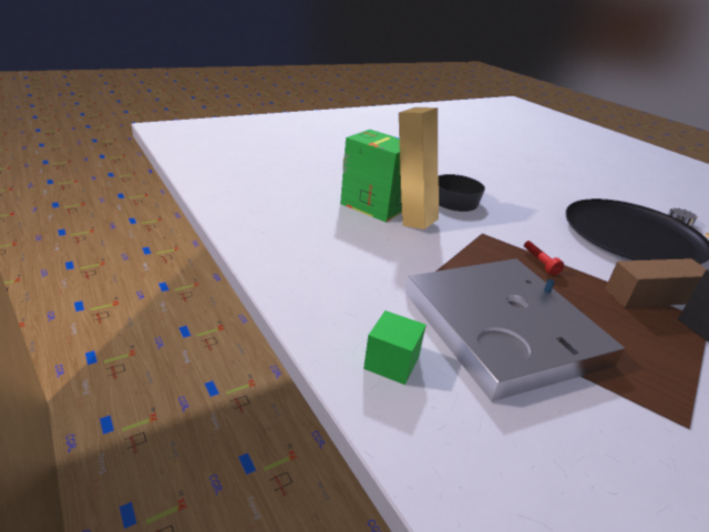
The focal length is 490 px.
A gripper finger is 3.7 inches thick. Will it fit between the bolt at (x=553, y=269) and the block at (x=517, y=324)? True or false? False.
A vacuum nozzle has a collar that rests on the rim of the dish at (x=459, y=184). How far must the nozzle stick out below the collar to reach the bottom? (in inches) 0.9 inches.
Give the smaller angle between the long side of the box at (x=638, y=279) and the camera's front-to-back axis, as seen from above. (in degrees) 75°.
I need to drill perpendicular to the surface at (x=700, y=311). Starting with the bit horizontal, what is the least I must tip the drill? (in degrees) 0°.
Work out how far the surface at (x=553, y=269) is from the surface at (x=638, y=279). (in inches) 3.8 inches.
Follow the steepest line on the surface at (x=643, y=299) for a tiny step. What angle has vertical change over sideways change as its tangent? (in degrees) 90°.
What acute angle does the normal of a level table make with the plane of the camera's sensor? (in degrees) 33°.
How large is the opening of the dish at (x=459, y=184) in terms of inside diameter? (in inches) 3.0 inches.
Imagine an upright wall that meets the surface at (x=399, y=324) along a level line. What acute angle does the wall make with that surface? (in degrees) 90°.
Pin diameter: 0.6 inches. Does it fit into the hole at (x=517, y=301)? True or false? True.
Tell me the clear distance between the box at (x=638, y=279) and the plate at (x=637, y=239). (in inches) 1.2 inches.
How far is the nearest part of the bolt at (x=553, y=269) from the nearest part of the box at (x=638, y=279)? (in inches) 2.1 inches.
